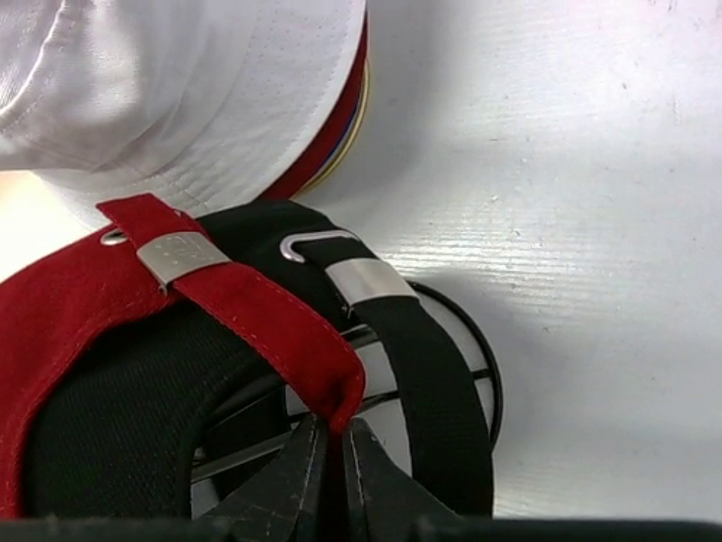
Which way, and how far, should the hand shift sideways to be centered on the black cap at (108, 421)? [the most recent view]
left by 5.1 centimeters
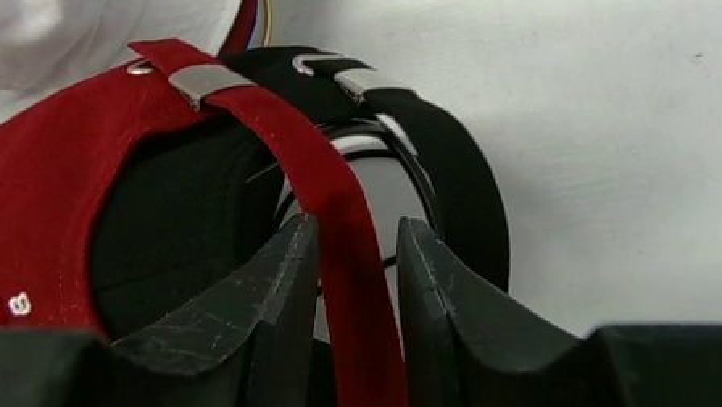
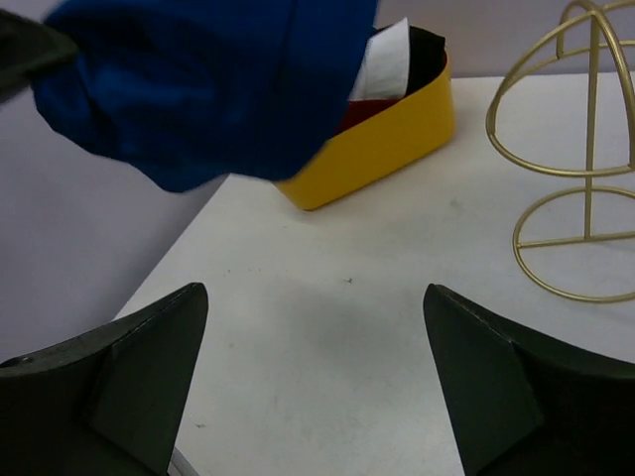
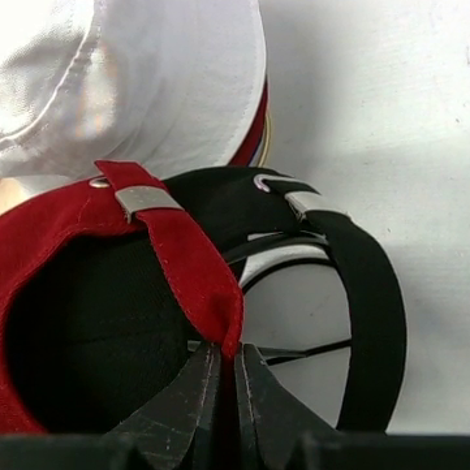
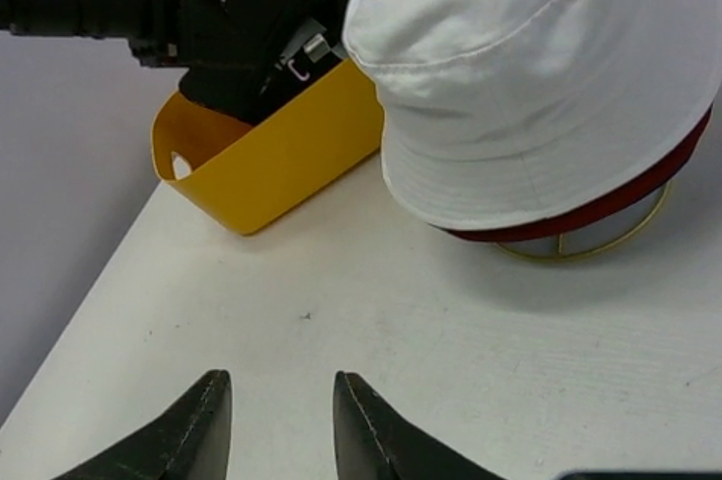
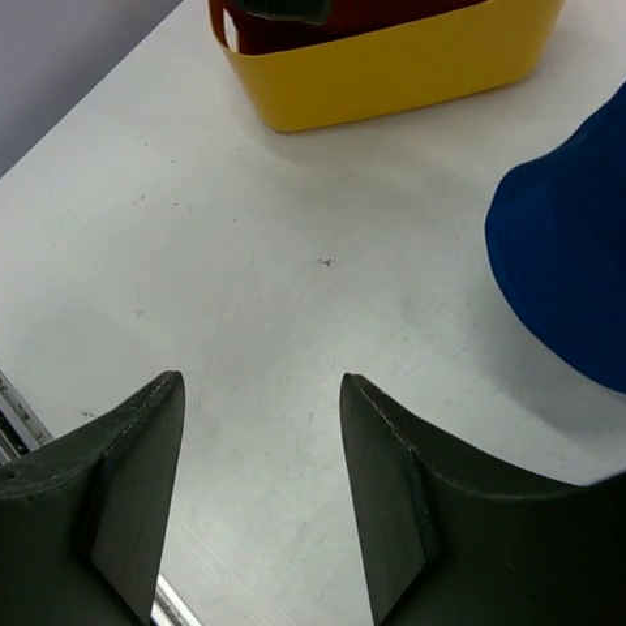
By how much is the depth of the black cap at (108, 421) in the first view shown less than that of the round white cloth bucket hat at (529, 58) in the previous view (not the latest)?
16.6 centimeters
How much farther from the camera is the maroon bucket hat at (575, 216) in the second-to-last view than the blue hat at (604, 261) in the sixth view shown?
10.3 centimeters
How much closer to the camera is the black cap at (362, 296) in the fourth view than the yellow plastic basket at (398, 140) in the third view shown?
37.4 centimeters
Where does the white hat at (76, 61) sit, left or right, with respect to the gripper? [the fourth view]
left
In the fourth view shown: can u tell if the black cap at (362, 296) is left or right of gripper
right
